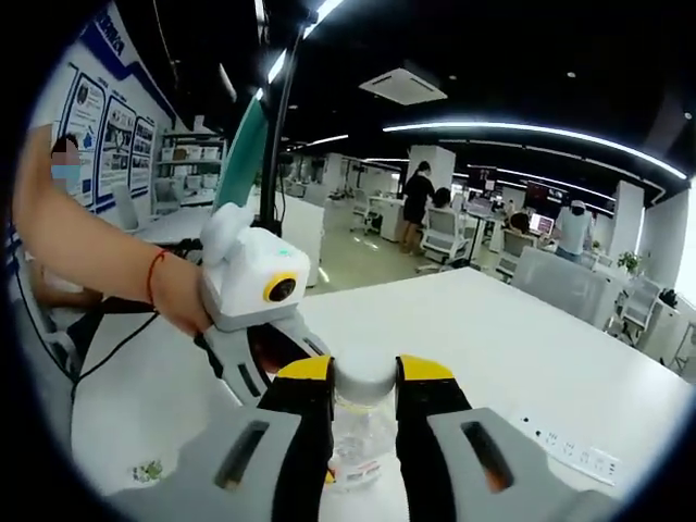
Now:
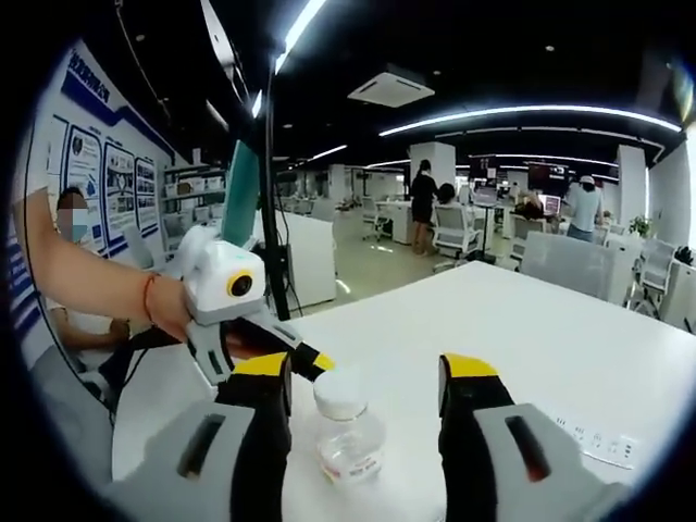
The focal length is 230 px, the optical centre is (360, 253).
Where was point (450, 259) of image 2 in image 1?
[435, 263]
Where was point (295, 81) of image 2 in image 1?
[307, 62]
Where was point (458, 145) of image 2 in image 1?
[459, 152]
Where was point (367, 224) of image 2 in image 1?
[356, 216]
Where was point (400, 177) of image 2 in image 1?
[396, 175]
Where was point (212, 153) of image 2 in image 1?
[215, 122]
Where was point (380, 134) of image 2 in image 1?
[383, 129]
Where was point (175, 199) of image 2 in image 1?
[169, 164]
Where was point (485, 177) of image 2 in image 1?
[482, 189]
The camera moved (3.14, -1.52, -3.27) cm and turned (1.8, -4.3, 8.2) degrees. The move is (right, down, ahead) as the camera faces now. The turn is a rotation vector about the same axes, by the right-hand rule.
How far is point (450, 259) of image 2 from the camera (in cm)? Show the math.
Match in image 1: (435, 263)
Lens distortion: small
With the camera's turn undone = (435, 263) rotated by (-1.8, 4.3, -8.2) degrees = (456, 258)
Disparity in x = 456 − 450 = 6 px, too small to triangulate
Depth by eye ≈ 317.0 cm
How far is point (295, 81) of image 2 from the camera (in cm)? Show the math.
Match in image 1: (307, 62)
Lens distortion: too large to triangulate
Depth by eye ≈ 250.2 cm
